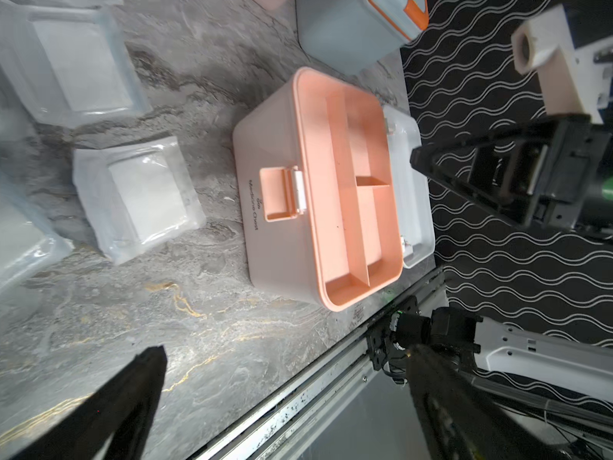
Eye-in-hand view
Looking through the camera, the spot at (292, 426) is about 0.360 m away.
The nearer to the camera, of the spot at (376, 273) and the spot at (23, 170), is the spot at (23, 170).
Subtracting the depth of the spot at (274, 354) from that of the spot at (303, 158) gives -0.121 m.
